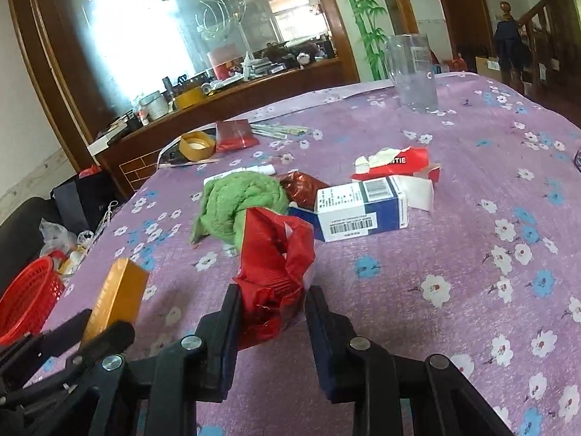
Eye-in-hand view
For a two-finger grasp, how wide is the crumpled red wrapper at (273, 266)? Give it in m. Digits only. 0.032
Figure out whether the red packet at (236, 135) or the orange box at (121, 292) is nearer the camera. orange box
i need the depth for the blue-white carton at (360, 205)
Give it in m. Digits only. 0.205
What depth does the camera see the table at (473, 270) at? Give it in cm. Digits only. 15.3
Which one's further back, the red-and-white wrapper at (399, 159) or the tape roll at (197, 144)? tape roll
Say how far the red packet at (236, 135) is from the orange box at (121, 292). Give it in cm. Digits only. 43.2
